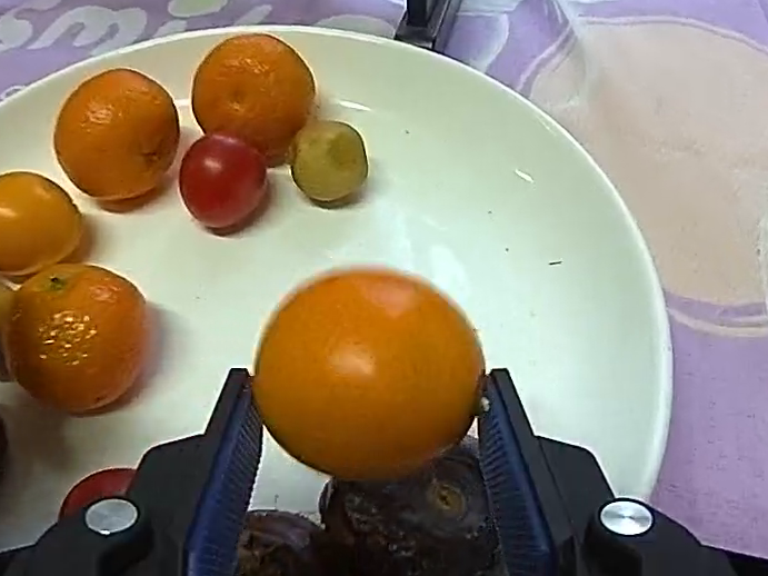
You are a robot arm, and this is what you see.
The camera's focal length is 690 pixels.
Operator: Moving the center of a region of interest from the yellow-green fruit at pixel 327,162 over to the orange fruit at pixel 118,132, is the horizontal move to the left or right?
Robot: left
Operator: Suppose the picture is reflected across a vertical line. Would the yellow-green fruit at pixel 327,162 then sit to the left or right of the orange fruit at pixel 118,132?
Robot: left
